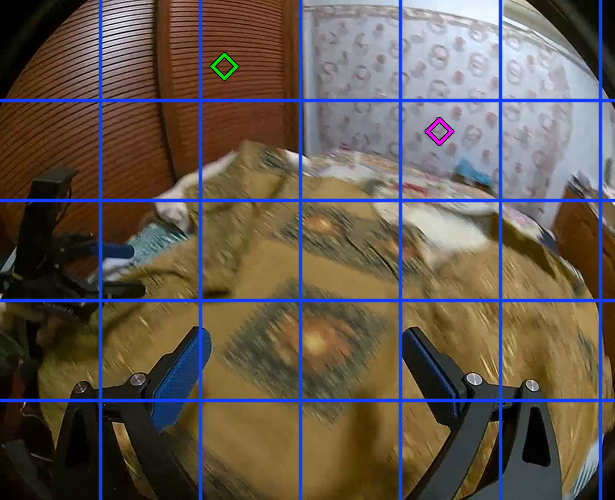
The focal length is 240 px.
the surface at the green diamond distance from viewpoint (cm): 70
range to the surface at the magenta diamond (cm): 142
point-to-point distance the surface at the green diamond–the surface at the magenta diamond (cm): 156
